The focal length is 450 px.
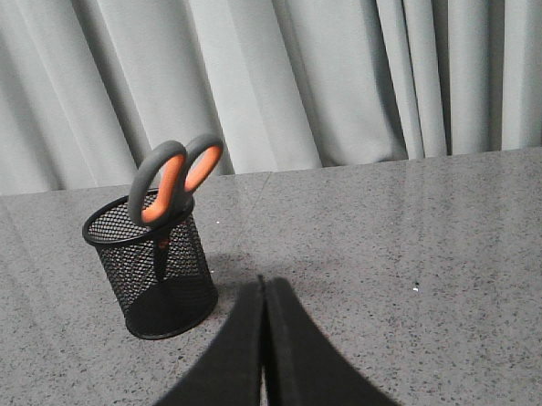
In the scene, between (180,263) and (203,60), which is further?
(203,60)

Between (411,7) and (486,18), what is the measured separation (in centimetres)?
8.6

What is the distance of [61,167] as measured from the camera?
0.750m

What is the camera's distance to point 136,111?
66.9 centimetres

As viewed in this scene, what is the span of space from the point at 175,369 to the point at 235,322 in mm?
268

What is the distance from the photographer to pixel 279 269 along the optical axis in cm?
41.8

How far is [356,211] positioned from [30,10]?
0.497 m

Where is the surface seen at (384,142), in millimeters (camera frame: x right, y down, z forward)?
(159, -84, 627)

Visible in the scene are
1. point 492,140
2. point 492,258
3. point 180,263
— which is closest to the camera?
point 180,263

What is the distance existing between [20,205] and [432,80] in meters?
0.633

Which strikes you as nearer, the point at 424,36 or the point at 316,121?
the point at 424,36

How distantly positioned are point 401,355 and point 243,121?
400mm

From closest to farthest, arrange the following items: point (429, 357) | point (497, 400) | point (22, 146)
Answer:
point (497, 400) → point (429, 357) → point (22, 146)

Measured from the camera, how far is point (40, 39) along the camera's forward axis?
602 millimetres

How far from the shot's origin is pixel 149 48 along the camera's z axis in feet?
1.958

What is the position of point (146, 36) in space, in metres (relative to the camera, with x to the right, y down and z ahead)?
(-0.165, -0.221, 0.590)

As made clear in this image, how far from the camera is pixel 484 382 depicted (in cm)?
27.4

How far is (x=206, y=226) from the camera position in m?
0.523

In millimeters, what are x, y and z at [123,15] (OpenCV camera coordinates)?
(-191, -244, 576)

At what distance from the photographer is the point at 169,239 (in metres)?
0.329

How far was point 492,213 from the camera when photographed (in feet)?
1.421

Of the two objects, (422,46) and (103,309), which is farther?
(422,46)

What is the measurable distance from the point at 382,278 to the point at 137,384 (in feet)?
0.683
